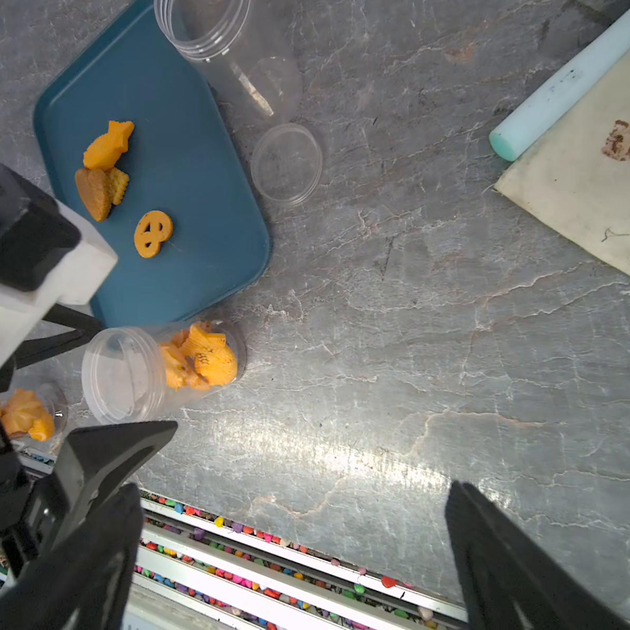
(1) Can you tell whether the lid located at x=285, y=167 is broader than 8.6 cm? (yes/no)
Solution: no
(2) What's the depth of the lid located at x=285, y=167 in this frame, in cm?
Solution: 32.3 cm
